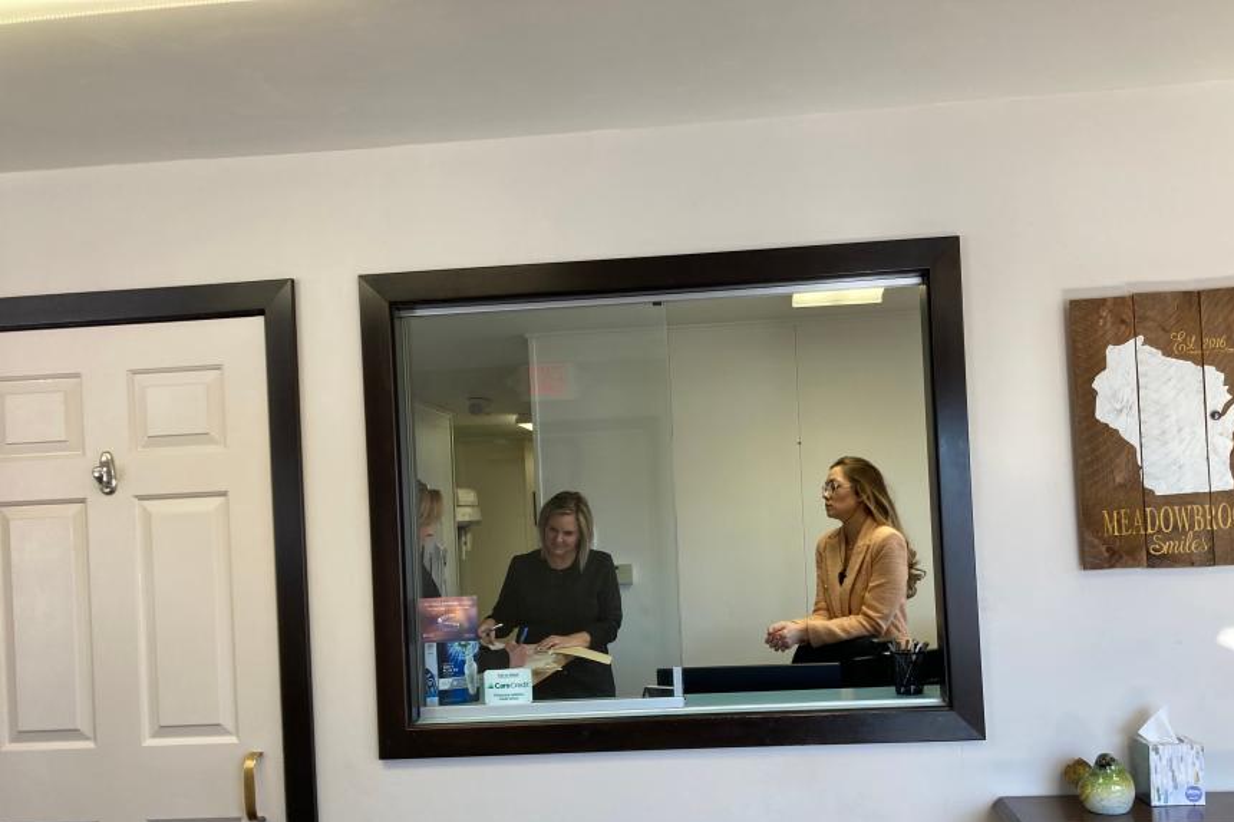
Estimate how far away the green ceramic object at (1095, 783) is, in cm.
211.7
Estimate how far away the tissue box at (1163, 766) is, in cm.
214.8
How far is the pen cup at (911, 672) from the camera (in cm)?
244.5
